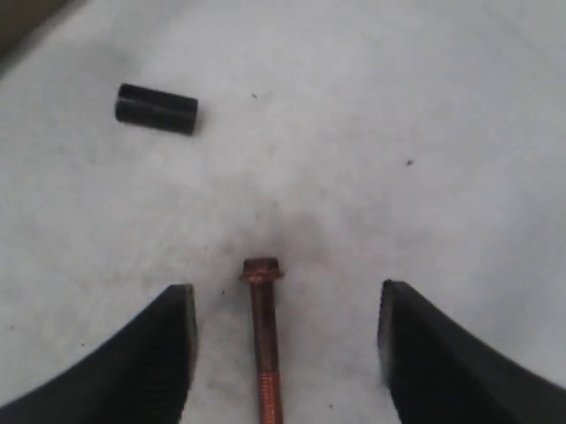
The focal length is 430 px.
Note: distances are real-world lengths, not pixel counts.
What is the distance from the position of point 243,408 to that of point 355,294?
2.91 inches

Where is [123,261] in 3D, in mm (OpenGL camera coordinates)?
(-69, -29, -194)

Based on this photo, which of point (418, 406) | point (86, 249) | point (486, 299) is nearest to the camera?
point (418, 406)

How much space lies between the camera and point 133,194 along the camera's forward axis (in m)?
0.203

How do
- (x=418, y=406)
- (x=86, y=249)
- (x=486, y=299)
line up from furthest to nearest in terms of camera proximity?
(x=486, y=299) → (x=86, y=249) → (x=418, y=406)

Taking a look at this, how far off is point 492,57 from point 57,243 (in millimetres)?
279

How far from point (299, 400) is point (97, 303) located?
9.9 centimetres

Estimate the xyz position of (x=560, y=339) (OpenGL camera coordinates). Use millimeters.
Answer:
(155, -78, -238)

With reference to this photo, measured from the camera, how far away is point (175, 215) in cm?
20.5

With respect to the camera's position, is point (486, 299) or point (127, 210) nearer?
point (127, 210)

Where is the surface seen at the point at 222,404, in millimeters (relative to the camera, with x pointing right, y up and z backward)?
(-24, -90, -188)

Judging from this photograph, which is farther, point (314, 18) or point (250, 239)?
point (314, 18)

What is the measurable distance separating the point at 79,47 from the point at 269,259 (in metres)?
0.141

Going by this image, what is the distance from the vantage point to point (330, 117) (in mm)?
243

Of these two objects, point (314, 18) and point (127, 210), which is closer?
point (127, 210)

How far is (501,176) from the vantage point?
0.855 feet

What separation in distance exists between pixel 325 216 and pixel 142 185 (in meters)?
0.092

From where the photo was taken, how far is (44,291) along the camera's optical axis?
0.183m

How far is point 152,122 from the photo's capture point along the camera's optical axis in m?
0.200

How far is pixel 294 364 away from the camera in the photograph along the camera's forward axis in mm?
200

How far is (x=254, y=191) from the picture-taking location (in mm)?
219

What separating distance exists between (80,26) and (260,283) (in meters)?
0.156

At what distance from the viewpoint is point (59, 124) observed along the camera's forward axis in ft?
0.667
